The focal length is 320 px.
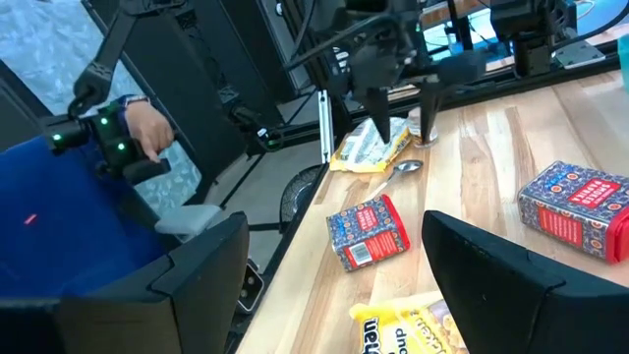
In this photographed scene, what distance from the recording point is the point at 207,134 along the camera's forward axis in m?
3.15

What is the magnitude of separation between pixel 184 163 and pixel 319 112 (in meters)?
2.41

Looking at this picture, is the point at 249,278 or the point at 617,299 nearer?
the point at 617,299

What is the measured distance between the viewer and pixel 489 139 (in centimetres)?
47.3

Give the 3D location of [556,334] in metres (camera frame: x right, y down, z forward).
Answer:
(0.046, 0.030, 0.060)

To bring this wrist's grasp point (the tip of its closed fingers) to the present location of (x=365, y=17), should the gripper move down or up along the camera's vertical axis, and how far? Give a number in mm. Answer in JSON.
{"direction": "up", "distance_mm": 183}

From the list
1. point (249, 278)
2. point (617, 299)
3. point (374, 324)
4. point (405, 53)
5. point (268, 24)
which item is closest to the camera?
point (617, 299)

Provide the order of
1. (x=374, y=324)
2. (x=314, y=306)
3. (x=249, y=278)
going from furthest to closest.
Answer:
(x=249, y=278) > (x=314, y=306) > (x=374, y=324)

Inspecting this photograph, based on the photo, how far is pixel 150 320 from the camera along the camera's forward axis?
53 mm

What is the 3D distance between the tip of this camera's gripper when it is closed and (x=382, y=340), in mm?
187

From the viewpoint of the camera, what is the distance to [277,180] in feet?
8.81

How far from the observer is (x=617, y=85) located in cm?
45.0

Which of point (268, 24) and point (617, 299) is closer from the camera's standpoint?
point (617, 299)

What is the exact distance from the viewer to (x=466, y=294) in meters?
0.09

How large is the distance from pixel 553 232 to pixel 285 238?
1.077ft

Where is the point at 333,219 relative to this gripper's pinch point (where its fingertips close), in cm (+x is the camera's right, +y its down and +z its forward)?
(1.6, 3.7, 28.6)

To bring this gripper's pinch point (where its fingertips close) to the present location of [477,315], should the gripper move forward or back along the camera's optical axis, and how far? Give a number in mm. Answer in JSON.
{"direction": "back", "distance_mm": 24}

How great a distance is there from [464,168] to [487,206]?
0.09 metres

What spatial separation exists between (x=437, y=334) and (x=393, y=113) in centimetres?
48.1

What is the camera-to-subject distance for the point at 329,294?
0.36m

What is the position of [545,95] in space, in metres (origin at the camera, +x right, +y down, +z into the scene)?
(0.373, -0.126, 0.503)

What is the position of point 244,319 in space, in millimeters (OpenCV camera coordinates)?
(-81, 171, 378)

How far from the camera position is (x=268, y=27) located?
3510 mm

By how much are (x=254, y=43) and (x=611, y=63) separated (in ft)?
11.51

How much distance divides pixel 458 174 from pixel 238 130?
1.793 feet

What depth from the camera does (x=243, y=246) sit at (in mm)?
97
